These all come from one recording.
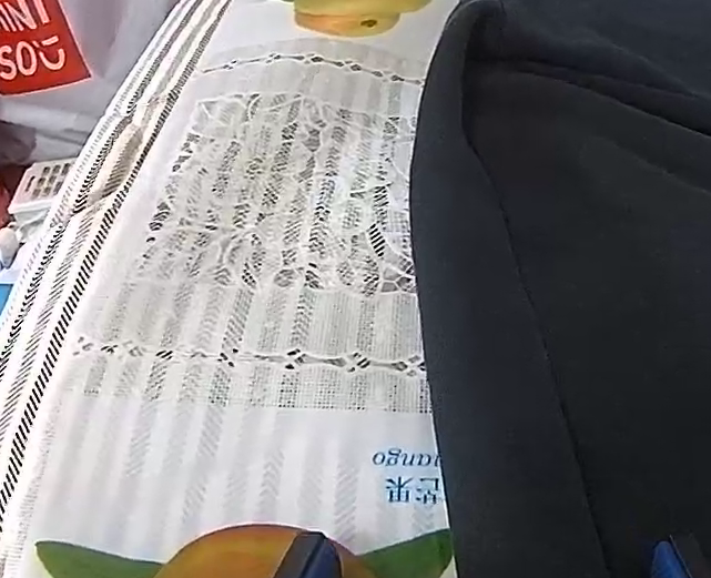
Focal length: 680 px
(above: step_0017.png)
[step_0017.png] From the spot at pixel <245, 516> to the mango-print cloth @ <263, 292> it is 6 centimeters.
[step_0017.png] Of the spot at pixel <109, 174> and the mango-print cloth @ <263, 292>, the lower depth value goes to the mango-print cloth @ <263, 292>.
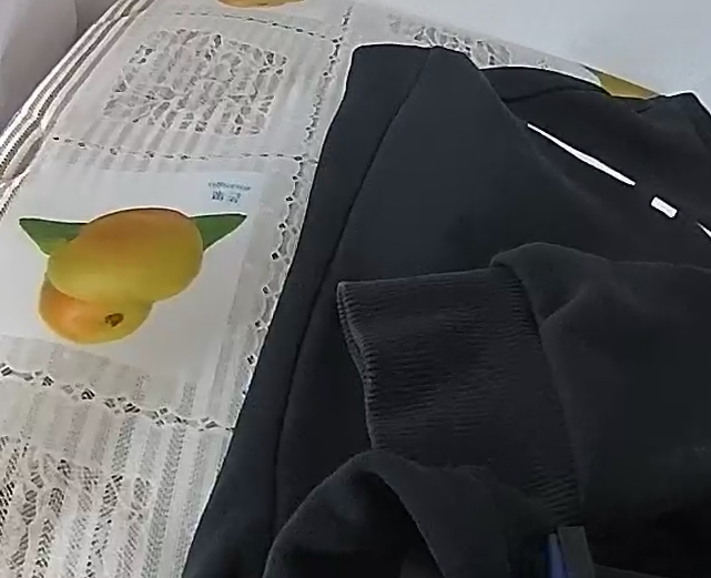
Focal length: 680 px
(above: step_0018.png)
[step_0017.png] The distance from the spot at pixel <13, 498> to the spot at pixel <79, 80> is 36 centimeters.
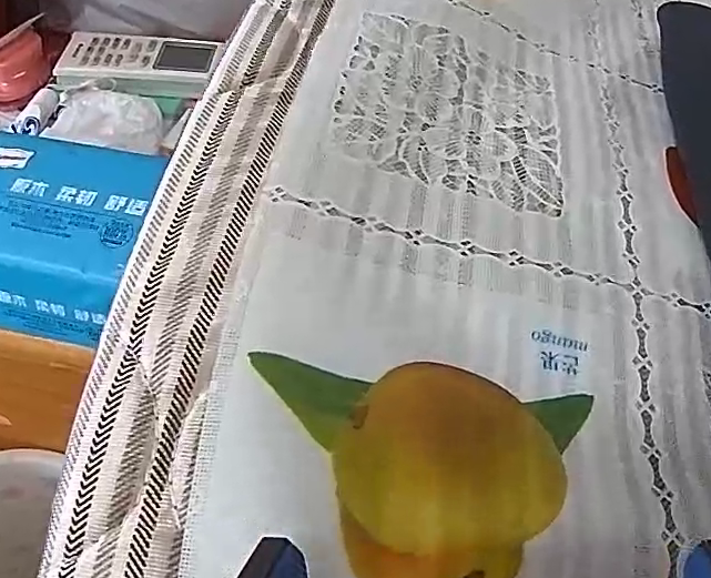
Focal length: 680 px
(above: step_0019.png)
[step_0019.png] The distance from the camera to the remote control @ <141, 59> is 44 centimeters.
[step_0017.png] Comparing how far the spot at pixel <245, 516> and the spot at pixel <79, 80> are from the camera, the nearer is the spot at pixel <245, 516>.
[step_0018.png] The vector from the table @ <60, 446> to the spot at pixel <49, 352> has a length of 3 centimeters.
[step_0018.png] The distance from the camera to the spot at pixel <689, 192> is 31 centimeters.
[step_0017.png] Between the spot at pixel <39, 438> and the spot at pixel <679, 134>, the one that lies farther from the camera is the spot at pixel <679, 134>.
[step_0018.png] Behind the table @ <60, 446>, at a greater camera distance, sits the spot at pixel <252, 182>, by 8 centimeters.
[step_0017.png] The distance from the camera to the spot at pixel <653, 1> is 23 centimeters.
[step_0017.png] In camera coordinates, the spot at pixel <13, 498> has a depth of 13 centimeters.
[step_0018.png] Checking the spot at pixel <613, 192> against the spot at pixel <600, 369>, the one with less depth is the spot at pixel <600, 369>.
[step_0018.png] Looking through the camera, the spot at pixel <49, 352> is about 20 centimeters away.
